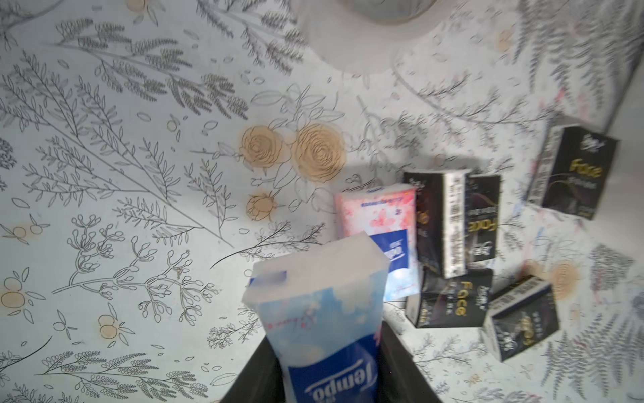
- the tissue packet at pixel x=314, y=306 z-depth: 6.5 centimetres
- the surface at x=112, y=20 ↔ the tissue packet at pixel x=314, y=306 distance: 19.0 centimetres
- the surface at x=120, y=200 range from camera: 14.9 centimetres
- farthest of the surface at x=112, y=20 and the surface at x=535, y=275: the surface at x=535, y=275
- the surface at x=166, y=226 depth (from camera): 15.6 centimetres
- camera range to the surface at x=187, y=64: 14.3 centimetres
